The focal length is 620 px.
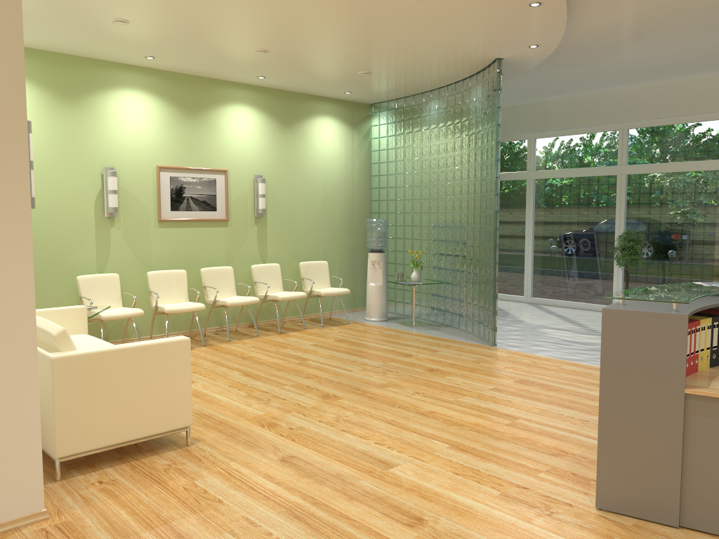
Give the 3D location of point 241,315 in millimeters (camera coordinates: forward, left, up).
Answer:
(8690, 1641, -642)

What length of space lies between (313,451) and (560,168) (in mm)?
8001

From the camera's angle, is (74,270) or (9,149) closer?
(9,149)

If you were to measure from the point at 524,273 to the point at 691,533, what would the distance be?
27.3 feet

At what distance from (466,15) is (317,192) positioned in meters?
4.31

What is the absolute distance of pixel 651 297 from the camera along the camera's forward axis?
3.18 m

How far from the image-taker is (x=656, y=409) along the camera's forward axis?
3.11 meters

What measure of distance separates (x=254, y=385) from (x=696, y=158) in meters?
7.19

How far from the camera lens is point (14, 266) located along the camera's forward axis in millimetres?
3029

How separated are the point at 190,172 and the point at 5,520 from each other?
5566mm

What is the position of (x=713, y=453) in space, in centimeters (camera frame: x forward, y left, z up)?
(300, -170, -89)

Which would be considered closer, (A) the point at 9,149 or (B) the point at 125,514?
(A) the point at 9,149

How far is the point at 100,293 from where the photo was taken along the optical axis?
7159 mm

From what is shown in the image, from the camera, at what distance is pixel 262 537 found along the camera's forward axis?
3.01 meters

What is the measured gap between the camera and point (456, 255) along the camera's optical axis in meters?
8.54

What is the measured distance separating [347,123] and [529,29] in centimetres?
416

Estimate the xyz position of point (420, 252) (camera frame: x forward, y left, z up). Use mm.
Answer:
(8782, -867, 243)

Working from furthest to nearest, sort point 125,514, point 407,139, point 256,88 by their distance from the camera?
1. point 407,139
2. point 256,88
3. point 125,514

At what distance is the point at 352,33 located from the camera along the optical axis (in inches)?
242

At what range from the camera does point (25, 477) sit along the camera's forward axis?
3.12 metres

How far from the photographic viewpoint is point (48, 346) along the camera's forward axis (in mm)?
3872

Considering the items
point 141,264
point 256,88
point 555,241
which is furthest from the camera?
point 555,241

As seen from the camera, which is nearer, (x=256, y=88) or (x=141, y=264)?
(x=141, y=264)
